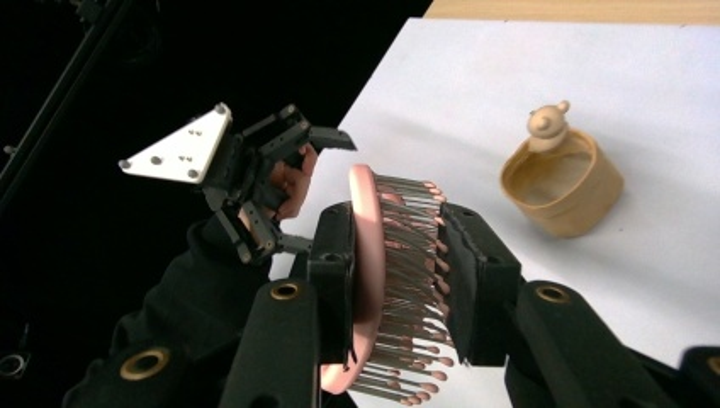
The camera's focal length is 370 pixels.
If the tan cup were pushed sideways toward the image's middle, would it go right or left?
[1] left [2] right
1
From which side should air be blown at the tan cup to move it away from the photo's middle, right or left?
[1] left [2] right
1
